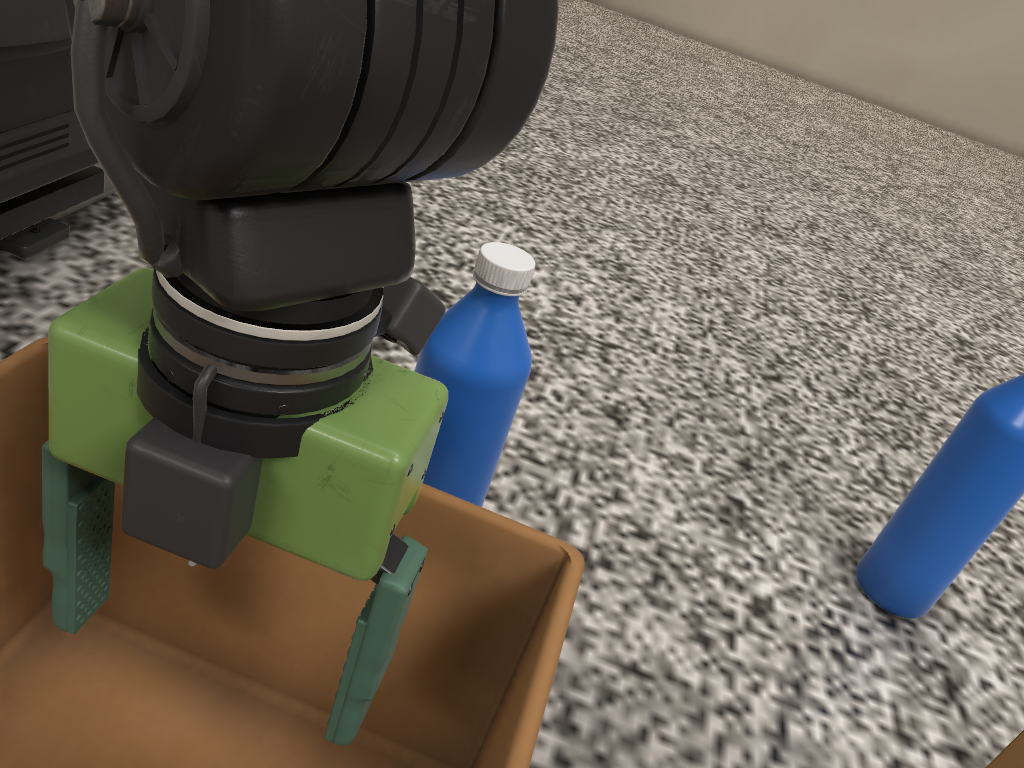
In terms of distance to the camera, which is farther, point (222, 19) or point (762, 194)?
point (762, 194)

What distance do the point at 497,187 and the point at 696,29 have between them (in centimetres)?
192.2

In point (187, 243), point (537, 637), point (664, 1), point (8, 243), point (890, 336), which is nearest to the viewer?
point (187, 243)

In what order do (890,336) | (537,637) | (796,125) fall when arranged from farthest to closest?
(796,125) > (890,336) > (537,637)

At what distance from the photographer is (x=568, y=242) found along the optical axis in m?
1.111

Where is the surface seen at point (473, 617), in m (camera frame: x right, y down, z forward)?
(-0.018, 0.107, 0.394)

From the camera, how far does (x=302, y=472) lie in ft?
0.813

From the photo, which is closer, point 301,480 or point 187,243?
point 187,243

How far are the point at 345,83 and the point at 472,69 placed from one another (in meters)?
0.035

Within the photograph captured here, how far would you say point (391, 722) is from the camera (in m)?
0.446

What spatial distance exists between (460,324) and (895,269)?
3.859 ft

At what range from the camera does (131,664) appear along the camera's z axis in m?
0.451

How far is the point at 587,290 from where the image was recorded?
100.8 centimetres

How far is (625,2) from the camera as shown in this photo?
9.198ft

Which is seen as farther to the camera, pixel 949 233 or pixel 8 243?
pixel 949 233

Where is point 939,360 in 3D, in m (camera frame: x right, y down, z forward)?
(0.569, -0.031, 1.142)

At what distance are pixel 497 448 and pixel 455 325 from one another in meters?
0.080

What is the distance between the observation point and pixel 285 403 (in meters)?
0.235

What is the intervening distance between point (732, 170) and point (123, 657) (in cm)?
143.7

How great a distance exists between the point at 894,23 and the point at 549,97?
1.574 metres

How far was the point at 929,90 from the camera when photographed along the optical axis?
2719 millimetres

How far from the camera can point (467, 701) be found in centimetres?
42.3

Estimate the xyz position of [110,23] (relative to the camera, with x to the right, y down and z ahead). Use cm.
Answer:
(-8.0, -7.2, 17.1)
